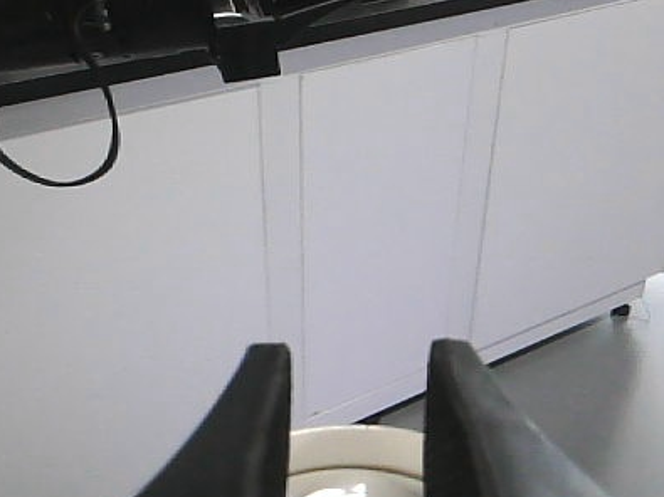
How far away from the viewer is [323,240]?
116.9cm

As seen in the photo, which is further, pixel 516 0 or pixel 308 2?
pixel 516 0

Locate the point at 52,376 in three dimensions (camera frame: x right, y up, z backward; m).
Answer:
(-0.346, -0.159, -1.059)

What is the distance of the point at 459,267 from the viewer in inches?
53.55

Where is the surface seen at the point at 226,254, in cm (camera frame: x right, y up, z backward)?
(-13.8, -0.7, -109.0)

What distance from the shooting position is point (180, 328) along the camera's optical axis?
111.6 cm

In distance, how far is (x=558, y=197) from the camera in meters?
1.391

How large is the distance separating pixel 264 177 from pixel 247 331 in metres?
0.251

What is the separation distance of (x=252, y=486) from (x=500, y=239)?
133.0 cm

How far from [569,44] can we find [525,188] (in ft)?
0.798

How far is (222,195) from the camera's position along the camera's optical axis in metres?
1.046

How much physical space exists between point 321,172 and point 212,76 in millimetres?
234

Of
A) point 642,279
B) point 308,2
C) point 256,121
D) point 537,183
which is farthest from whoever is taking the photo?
point 642,279

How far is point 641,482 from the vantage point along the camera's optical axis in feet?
4.658

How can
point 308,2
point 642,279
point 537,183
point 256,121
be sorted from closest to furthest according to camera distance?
1. point 308,2
2. point 256,121
3. point 537,183
4. point 642,279

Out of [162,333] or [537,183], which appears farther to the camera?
[537,183]

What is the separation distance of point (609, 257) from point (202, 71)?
95.5 centimetres

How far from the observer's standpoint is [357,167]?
3.681ft

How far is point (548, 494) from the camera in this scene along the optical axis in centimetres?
7.5

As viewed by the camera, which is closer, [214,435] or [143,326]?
[214,435]

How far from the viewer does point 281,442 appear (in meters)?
0.099

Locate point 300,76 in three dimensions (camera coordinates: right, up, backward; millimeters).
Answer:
(-39, 209, -995)

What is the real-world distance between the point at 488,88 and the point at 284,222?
1.165 feet
